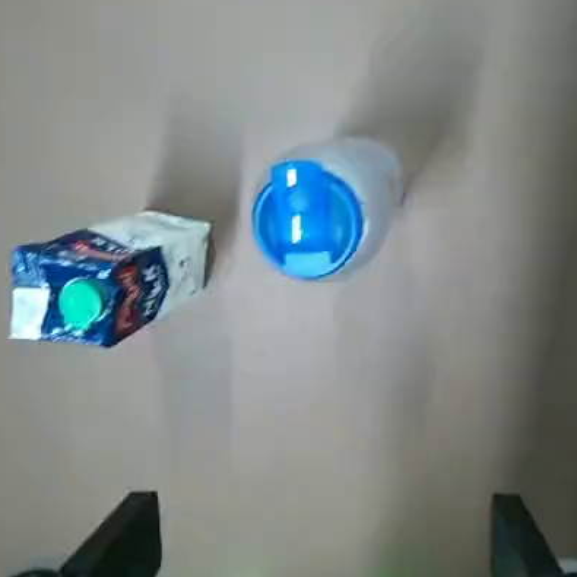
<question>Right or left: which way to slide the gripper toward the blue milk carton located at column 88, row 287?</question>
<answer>Left.</answer>
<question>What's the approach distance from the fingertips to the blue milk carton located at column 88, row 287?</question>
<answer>Approx. 27 cm.</answer>
